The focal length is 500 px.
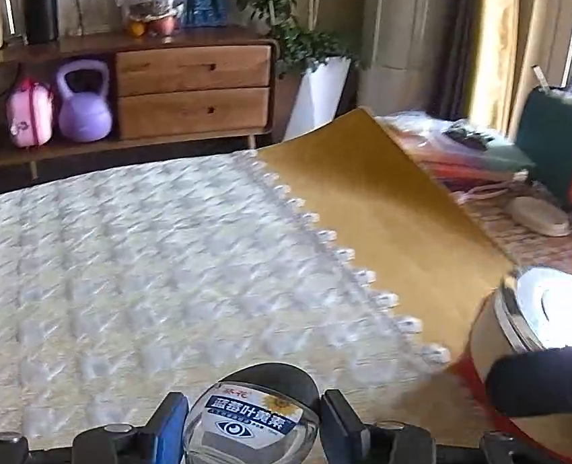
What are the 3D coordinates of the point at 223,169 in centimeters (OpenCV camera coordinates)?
(-7.5, -7.6, 60.3)

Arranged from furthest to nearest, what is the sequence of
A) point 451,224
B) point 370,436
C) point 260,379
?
point 451,224
point 260,379
point 370,436

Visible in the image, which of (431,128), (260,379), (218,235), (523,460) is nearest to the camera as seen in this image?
(523,460)

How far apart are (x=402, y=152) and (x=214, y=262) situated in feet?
0.940

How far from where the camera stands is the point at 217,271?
421mm

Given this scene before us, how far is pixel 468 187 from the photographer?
0.618 meters

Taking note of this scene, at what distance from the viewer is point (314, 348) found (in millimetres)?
349

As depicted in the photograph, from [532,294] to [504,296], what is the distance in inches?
0.40

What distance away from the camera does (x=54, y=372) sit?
0.303m

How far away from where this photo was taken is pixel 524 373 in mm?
121

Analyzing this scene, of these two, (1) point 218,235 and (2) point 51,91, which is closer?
(1) point 218,235

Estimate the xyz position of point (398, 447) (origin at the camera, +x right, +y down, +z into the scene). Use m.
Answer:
(0.022, 0.041, 0.090)

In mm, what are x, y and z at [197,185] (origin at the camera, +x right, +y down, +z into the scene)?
(-99, -52, 559)

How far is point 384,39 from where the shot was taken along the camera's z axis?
1.700 meters

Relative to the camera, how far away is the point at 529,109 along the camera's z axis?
62.7 centimetres

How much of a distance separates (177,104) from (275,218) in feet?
3.801

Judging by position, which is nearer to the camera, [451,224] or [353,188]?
[451,224]

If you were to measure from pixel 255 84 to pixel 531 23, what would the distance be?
977 millimetres

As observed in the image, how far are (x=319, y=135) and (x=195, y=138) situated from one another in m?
1.025

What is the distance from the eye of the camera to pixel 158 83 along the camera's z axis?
1.492 meters

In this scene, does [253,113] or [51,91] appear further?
[253,113]

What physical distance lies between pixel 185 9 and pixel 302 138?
1.299m

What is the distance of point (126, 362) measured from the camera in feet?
1.047
